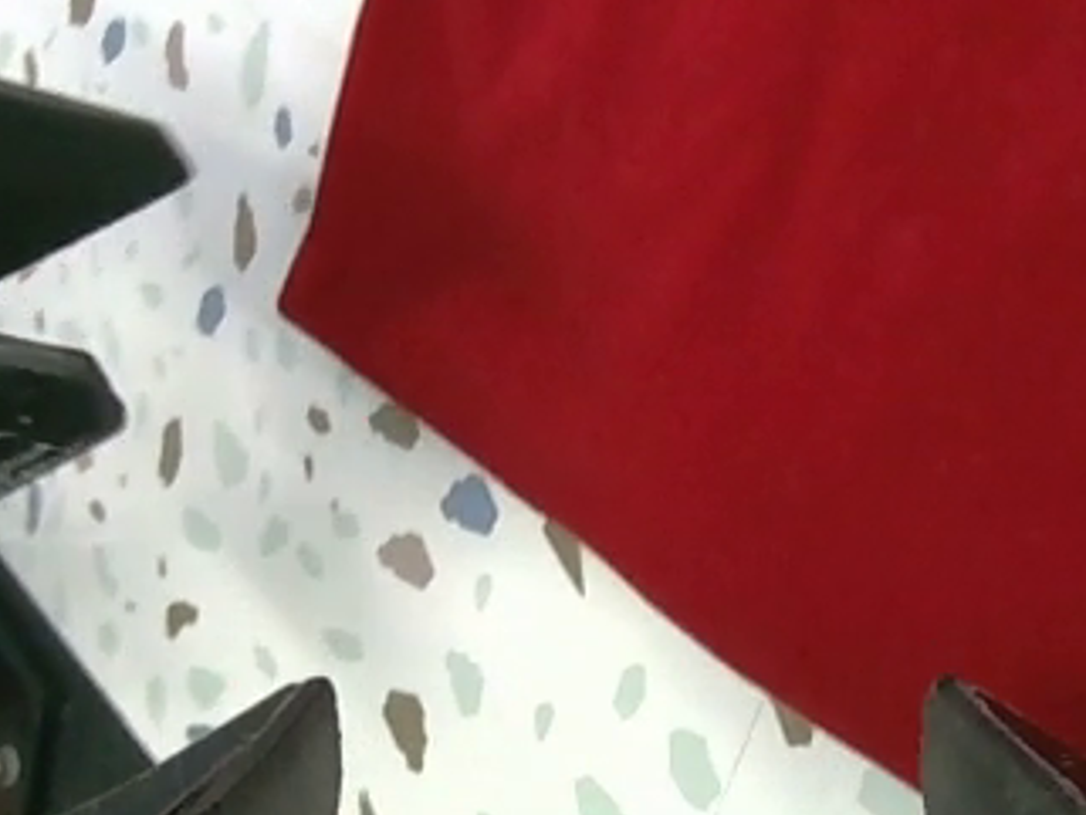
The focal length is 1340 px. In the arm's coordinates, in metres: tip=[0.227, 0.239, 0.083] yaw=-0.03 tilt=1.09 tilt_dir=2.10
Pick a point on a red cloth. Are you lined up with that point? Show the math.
Red cloth: at (1043, 207)
Where the gripper would land if lowered straight down: (939, 676)
Error right in the image ≈ 0.019 m
Error up in the image ≈ 0.064 m
Image right, in the arm's axes = (cos(yaw), sin(yaw)) = (cos(-0.03), sin(-0.03)) = (1.000, -0.030)
Image up, in the arm's axes = (-sin(yaw), cos(yaw)) = (0.030, 1.000)
Move = error right × image right + error up × image up = 0.019 × (1.000, -0.030) + 0.064 × (0.030, 1.000) = (0.021, 0.063) m
Target = tip + move = (0.227, 0.239) + (0.021, 0.063) = (0.248, 0.302) m
Length of the move = √(0.021² + 0.063²) = 0.066 m
Lined up (within 0.02 m)? 0.066 ≥ 0.02, so no
